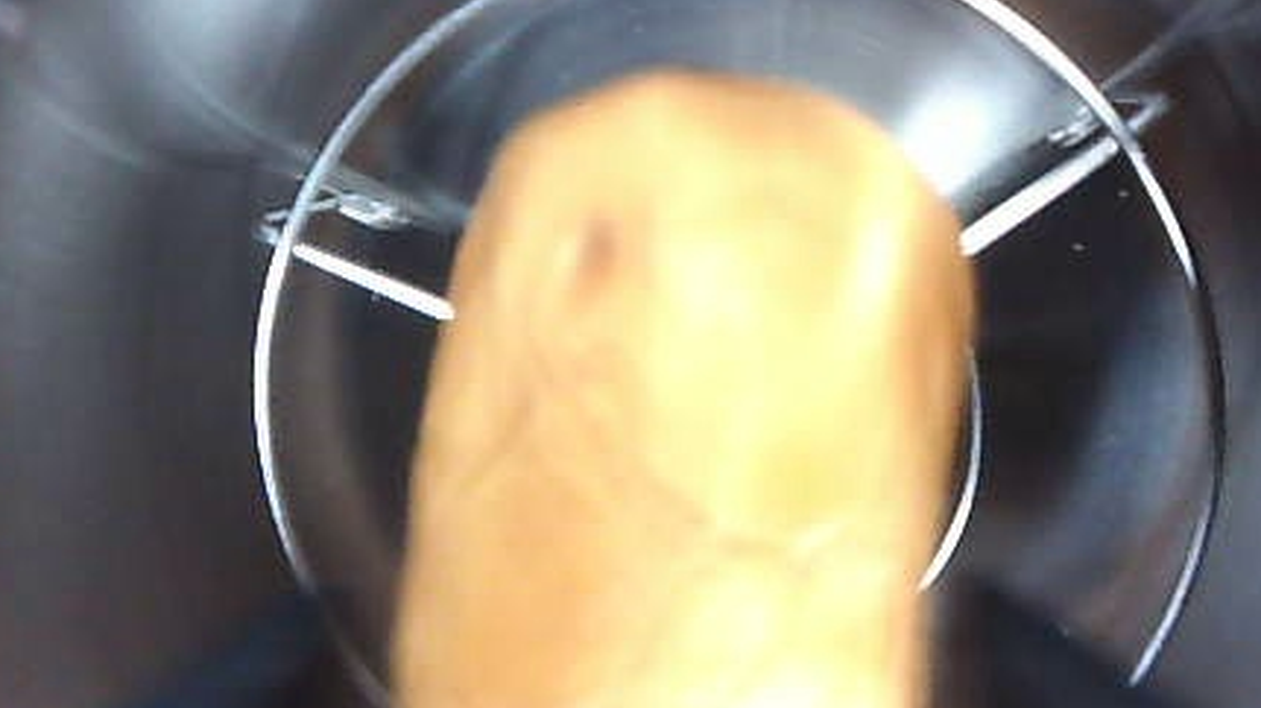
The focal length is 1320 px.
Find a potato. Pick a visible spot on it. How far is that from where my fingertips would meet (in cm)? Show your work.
Where the fingertips would meet: pixel (657, 625), depth ~ 12.3 cm
Potato: pixel (677, 580), depth ~ 9.7 cm
Ahead = object depth - fingertip depth = 9.7 - 12.3 = -2.6 cm
Right of the fingertips ~ 0.1 cm
Down from the fingertips ~ -1.0 cm
Distance = sqrt(ahead**2 + right**2 + down**2) = sqrt((-2.6)**2 + 0.1**2 + (-1.0)**2) = 2.8 cm
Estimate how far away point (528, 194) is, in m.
0.104
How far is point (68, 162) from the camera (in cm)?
13.0
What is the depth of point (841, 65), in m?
0.162
